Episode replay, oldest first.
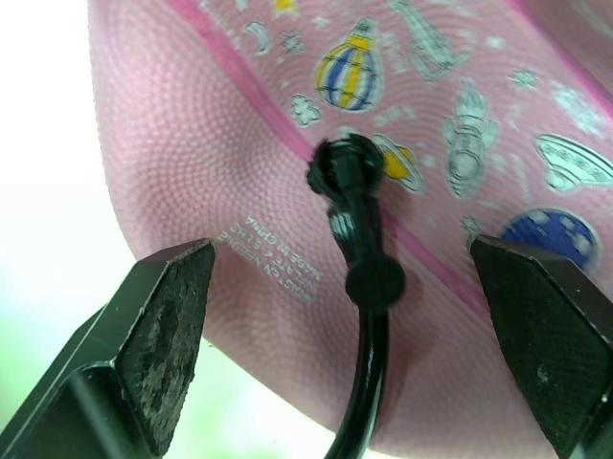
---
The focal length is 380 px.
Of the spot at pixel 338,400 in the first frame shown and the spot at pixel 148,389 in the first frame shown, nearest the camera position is the spot at pixel 148,389 in the first frame shown.
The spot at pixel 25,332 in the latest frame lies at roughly 13.6cm from the camera.
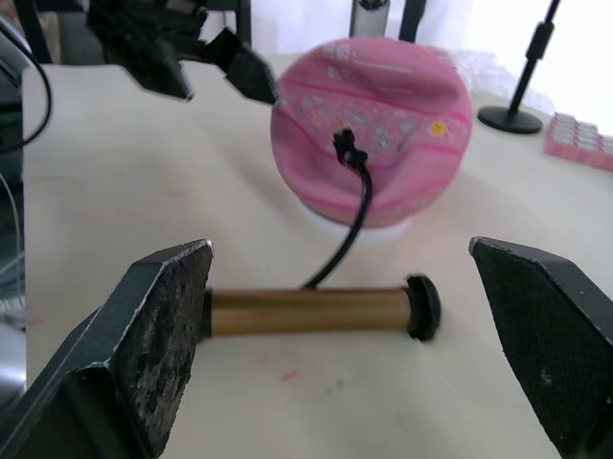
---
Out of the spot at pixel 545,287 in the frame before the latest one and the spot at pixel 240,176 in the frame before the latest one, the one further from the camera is the spot at pixel 240,176 in the frame before the latest one.
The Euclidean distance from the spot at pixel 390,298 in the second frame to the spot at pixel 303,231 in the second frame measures 12.4cm.
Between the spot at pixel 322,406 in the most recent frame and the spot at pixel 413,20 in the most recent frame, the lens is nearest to the spot at pixel 322,406 in the most recent frame.
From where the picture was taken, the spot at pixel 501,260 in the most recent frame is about 8.8cm away.
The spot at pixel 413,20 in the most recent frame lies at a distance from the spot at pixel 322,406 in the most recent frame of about 103.2cm.
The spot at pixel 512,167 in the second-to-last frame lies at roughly 9.5cm from the camera.
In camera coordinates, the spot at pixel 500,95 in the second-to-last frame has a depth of 9.3cm.
